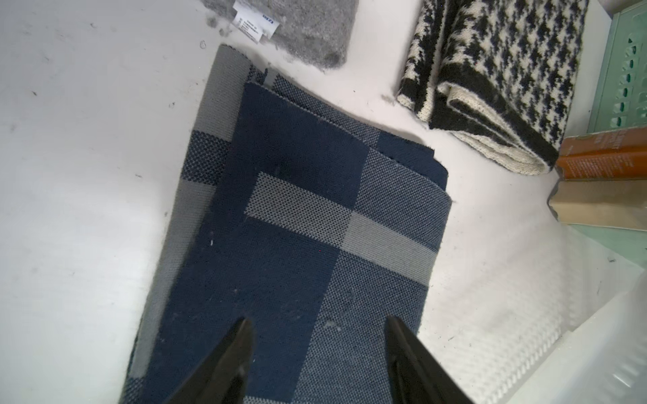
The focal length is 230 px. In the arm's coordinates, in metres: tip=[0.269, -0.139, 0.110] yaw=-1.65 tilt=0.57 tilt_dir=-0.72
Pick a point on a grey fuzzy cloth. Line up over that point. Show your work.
Grey fuzzy cloth: pixel (313, 31)
Where the gripper would land: (282, 267)
Error right in the image ≈ 0.018 m
Error up in the image ≈ 0.154 m
Image right, in the arm's axes = (cos(yaw), sin(yaw)) = (cos(-1.65), sin(-1.65)) = (-0.079, -0.997)
Image up, in the arm's axes = (-sin(yaw), cos(yaw)) = (0.997, -0.079)
Move = error right · image right + error up · image up = 0.018 · (-0.079, -0.997) + 0.154 · (0.997, -0.079) = (0.152, -0.030) m
New position = tip + move = (0.269, -0.139) + (0.152, -0.030) = (0.421, -0.169) m
Distance to move = √(0.152² + (-0.030)²) = 0.155 m
Lined up before the move (within 0.02 m)? 0.155 ≥ 0.02, so no
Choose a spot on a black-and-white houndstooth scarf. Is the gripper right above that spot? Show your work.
Black-and-white houndstooth scarf: pixel (488, 80)
Where the gripper would land: (282, 267)
Error right in the image ≈ 0.171 m
Error up in the image ≈ 0.141 m
Image right, in the arm's axes = (cos(yaw), sin(yaw)) = (cos(-1.65), sin(-1.65)) = (-0.079, -0.997)
Image up, in the arm's axes = (-sin(yaw), cos(yaw)) = (0.997, -0.079)
Move = error right · image right + error up · image up = 0.171 · (-0.079, -0.997) + 0.141 · (0.997, -0.079) = (0.127, -0.182) m
New position = tip + move = (0.269, -0.139) + (0.127, -0.182) = (0.396, -0.321) m
Distance to move = √(0.127² + (-0.182)²) = 0.222 m
Lined up (within 0.02 m)? 0.222 ≥ 0.02, so no
